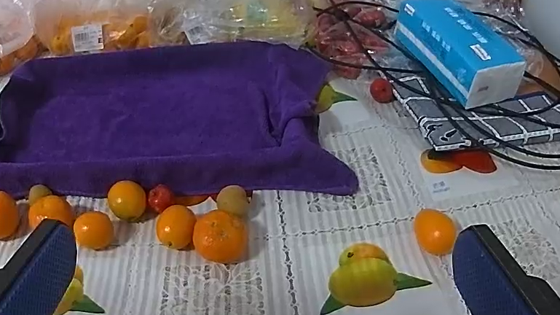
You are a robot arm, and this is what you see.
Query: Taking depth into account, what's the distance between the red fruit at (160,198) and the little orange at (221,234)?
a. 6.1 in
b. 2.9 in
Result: b. 2.9 in
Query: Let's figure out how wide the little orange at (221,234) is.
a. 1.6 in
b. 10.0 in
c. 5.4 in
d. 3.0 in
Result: a. 1.6 in
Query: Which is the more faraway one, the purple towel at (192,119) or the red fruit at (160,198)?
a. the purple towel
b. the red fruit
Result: a. the purple towel
